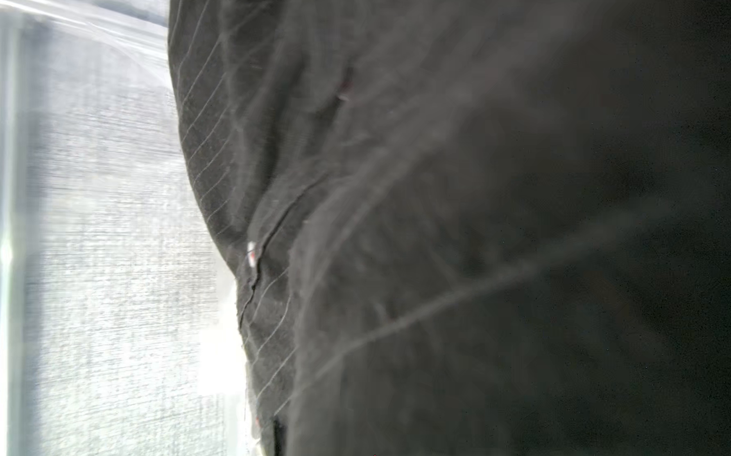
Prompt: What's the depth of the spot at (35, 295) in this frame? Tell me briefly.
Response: 458 mm from the camera.

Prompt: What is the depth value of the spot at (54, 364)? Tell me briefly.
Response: Approximately 472 mm.

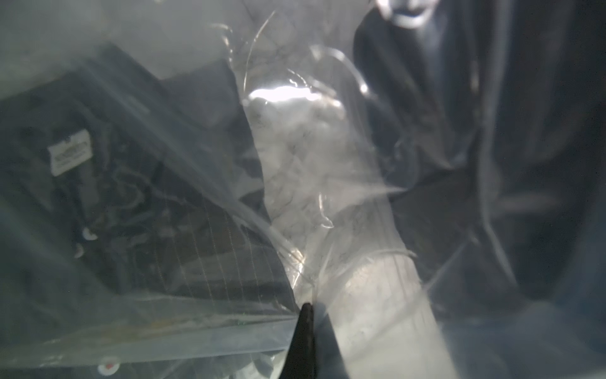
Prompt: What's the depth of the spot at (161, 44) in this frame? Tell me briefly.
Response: 179 mm from the camera.

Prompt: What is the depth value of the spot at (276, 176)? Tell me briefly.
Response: Approximately 212 mm.

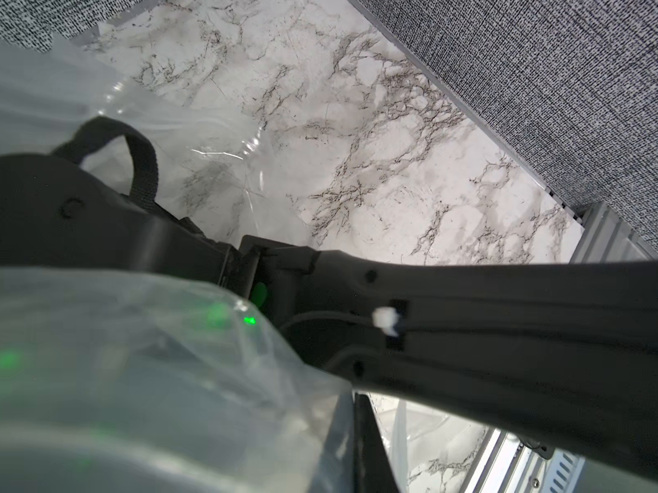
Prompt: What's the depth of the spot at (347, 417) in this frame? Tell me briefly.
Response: 81 mm from the camera.

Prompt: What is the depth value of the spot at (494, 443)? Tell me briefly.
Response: Approximately 336 mm.

